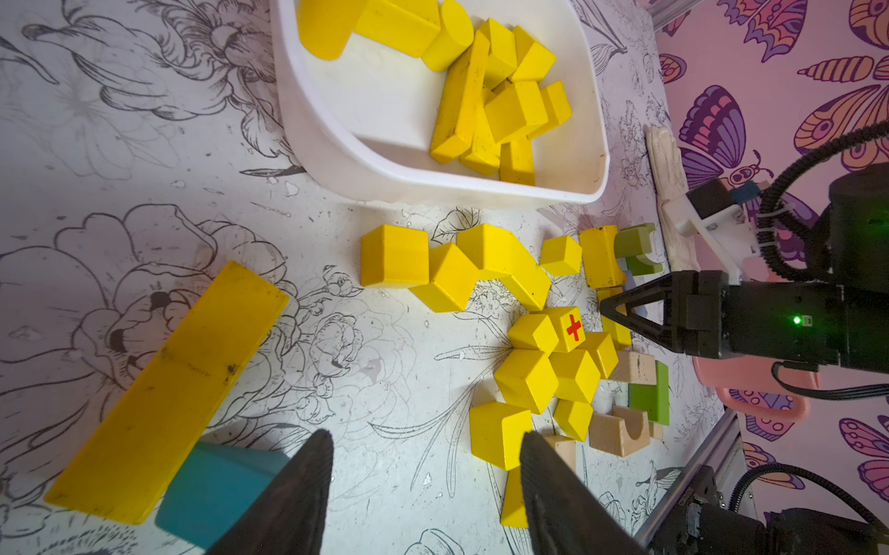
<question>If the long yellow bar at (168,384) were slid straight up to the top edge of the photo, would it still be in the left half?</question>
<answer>yes</answer>
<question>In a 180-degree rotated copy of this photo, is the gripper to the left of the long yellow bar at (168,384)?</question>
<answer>yes</answer>
